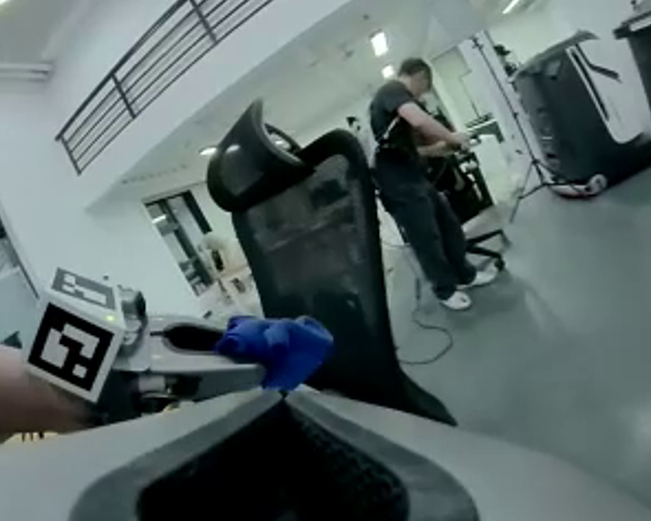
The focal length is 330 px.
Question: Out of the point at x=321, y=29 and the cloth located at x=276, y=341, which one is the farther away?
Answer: The point at x=321, y=29 is further.

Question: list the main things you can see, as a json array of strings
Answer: ["black mesh office chair", "person in dark clothes", "crumpled blue cloth-like item", "gripper with a black and white marker", "dark railing", "tripod stand", "large dark and white object", "cable on the floor", "ceiling lights"]

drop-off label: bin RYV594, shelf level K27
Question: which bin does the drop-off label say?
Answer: bin RYV594

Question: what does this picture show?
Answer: a wide-angle view from a gripper's camera of a room with a black office chair, a blue crumpled item by another gripper, and a person standing in the background.

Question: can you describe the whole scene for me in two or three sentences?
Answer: it's a bright indoor space with white walls and a grey floor, with a black mesh office chair in the middle. a gripper with a black and white square marker is near a crumpled blue item on the left, and a person in dark clothes stands further back. there's a dark railing up high on the left and a tripod-like stand on the right.

